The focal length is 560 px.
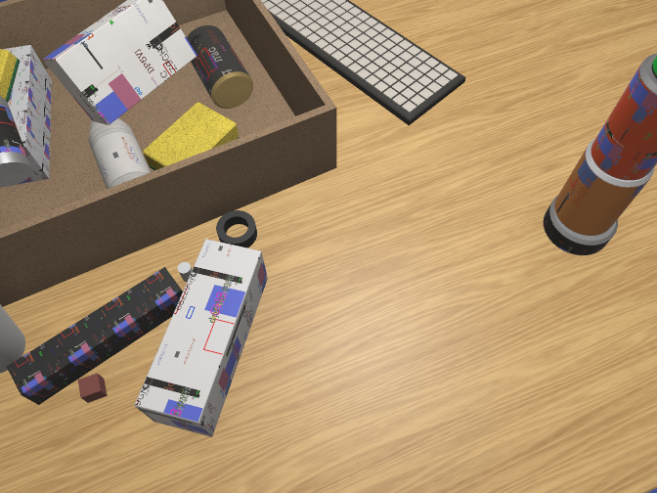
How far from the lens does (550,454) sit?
0.594 metres

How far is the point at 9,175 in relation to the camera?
69.2cm

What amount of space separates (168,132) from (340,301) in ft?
1.120

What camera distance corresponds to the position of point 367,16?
92.8 centimetres

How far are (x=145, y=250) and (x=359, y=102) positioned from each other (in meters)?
0.387

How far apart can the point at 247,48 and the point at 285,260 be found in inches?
15.82

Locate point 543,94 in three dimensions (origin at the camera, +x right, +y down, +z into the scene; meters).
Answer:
(0.333, -0.235, 0.858)

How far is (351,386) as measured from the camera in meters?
0.633

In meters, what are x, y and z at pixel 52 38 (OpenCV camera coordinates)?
(-0.424, -0.319, 0.858)

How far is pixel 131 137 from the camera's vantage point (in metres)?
0.759

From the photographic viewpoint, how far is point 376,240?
0.730 m

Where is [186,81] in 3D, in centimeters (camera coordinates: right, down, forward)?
(-22.3, -25.9, 87.5)

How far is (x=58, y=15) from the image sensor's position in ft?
2.738

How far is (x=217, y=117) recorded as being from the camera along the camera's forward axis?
790mm

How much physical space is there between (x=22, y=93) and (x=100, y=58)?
154 millimetres

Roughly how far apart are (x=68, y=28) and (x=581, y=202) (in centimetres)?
77.9

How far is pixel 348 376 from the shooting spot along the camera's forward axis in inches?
25.18
